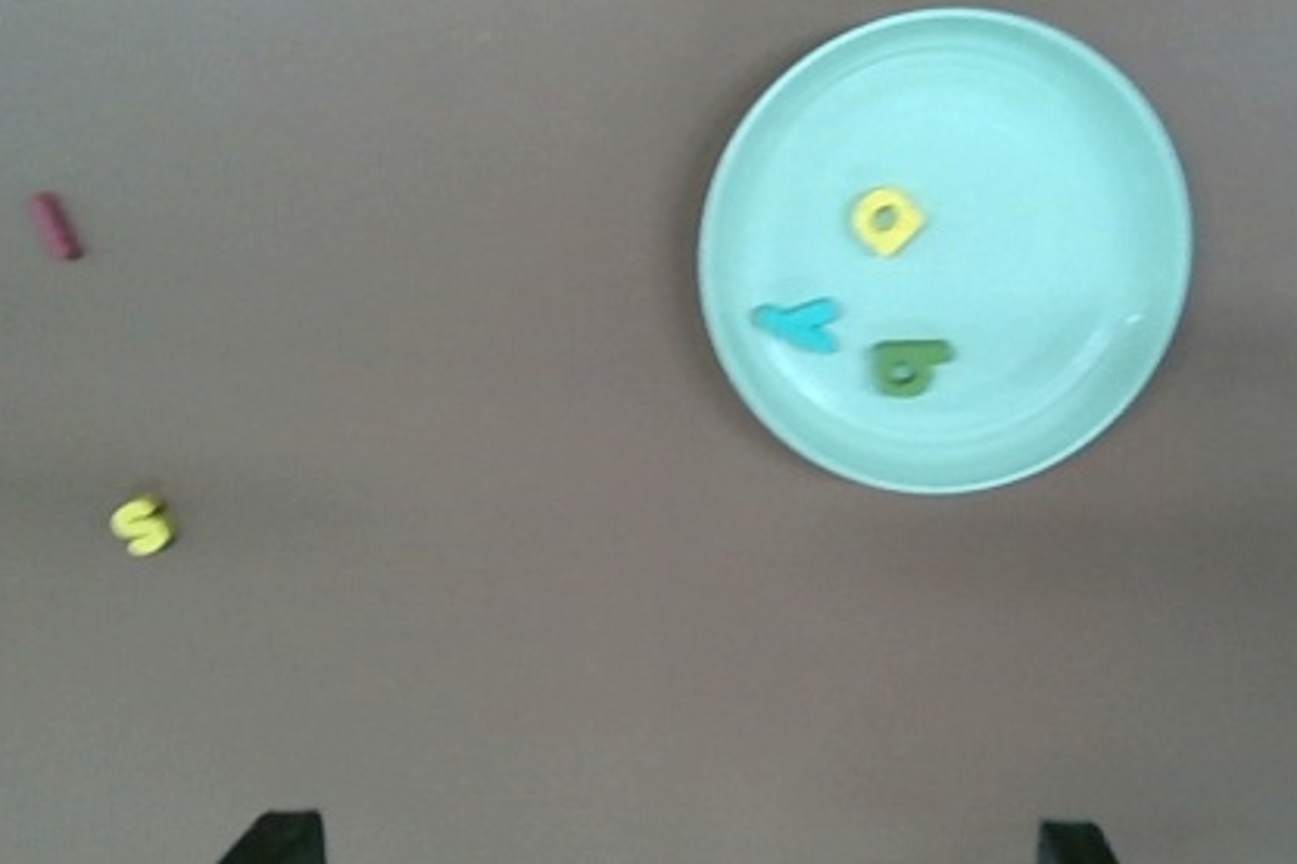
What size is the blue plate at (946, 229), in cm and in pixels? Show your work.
True size ≈ 19.8 cm
Opposite edges: (699, 251), (1189, 251)
Size in pixels = 1189 - 699 = 490 px
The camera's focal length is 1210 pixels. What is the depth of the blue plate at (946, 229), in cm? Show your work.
Depth = focal length * true size / size in pixels = 1210 * 19.8 / 490 = 48.9 cm
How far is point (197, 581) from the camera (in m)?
0.56
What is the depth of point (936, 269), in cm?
51.2
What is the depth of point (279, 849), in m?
0.14
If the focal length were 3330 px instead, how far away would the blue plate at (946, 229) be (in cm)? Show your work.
Depth = focal length * true size / size in pixels = 3330 * 19.8 / 490 = 134.6 cm
